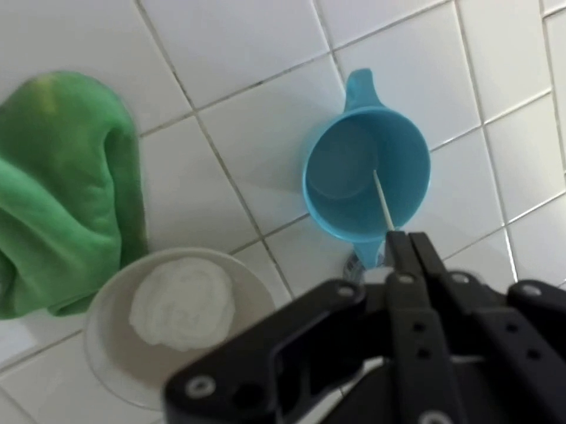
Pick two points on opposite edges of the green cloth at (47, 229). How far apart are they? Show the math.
Actual span ≈ 16.1 cm
Edge pixels: (35, 78), (55, 315)
Span in pixels = sqrt((55 - 35)^2 + (315 - 78)^2) = 238 px
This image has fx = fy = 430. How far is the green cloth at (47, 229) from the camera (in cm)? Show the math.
Distance = focal length * actual span / span in pixels = 430 * 16.1 / 238 = 29.1 cm
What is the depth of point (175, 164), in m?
0.32
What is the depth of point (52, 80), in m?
0.27
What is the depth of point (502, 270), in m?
0.45
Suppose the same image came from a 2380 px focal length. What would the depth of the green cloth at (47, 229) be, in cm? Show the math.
Distance = focal length * actual span / span in pixels = 2380 * 16.1 / 238 = 161.0 cm
